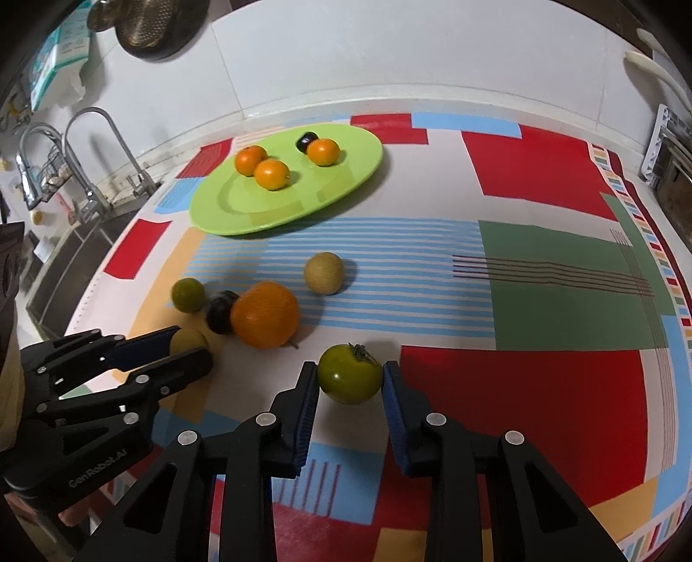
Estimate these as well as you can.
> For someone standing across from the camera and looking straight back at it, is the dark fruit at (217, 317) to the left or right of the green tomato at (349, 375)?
right
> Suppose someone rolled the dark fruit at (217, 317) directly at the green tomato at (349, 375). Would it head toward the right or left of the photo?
right
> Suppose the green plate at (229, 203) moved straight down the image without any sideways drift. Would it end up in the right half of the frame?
no
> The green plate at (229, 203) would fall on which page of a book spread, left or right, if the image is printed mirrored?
right
